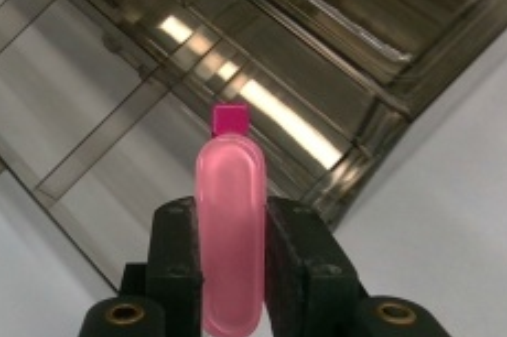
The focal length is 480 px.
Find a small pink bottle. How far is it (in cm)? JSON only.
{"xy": [230, 161], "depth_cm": 9.3}
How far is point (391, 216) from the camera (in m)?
0.20
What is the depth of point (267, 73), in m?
0.23
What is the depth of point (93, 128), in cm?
23.1
